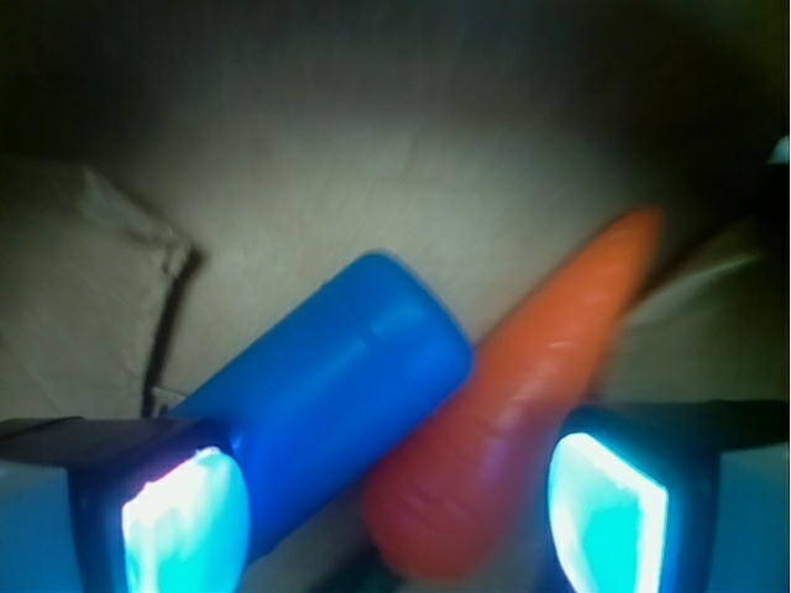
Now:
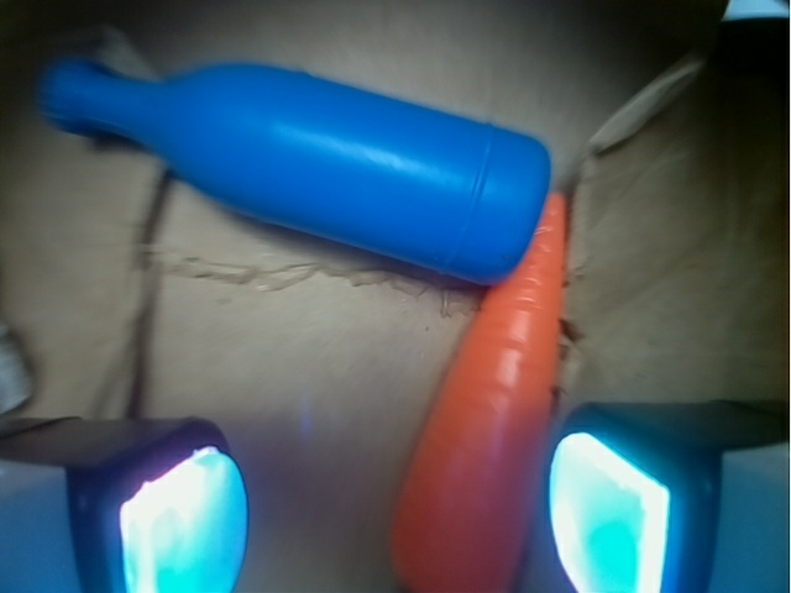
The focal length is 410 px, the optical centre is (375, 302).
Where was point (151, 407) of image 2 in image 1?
hidden
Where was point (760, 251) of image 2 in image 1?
[766, 399]
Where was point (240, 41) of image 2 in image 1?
[252, 166]
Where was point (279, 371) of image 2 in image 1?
hidden
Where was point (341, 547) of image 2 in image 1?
out of view
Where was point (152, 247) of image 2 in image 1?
[156, 390]
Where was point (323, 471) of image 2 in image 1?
out of view
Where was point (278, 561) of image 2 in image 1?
out of view
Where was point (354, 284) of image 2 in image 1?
hidden
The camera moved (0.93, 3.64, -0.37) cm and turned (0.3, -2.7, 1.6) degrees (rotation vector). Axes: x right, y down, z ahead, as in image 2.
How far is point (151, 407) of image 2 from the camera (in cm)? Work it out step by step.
Same point in image 1: hidden, so can't triangulate
Depth by eye: about 10.2 cm
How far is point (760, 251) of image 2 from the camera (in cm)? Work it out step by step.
Same point in image 1: (766, 399)
Lens distortion: too large to triangulate
Depth by eye: about 9.6 cm
